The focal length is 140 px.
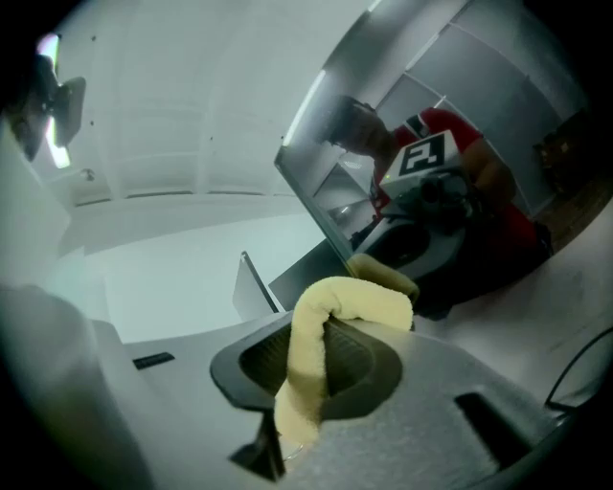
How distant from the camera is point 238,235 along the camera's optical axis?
2.361m

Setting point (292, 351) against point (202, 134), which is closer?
point (292, 351)

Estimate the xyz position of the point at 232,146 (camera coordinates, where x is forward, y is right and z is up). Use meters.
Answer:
(2.019, -1.275, 1.573)

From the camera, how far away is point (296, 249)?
2850mm

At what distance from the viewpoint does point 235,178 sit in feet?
8.685

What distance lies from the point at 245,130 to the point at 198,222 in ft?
5.583

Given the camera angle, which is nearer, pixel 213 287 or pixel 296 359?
pixel 296 359

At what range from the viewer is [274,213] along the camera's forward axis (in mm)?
3090

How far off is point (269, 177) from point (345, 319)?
351.1cm

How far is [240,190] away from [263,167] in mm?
753

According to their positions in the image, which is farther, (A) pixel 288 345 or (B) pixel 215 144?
(B) pixel 215 144

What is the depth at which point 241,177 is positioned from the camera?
106.83 inches

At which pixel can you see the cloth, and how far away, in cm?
(337,305), 7.6 cm

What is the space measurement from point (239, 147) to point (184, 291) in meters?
2.398

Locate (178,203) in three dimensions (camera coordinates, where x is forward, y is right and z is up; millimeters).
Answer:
(2044, -2329, 665)

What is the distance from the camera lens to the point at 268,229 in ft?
9.099

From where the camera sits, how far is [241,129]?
184.5cm

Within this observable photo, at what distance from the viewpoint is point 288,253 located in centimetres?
270.4

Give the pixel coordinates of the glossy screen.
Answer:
(451, 163)
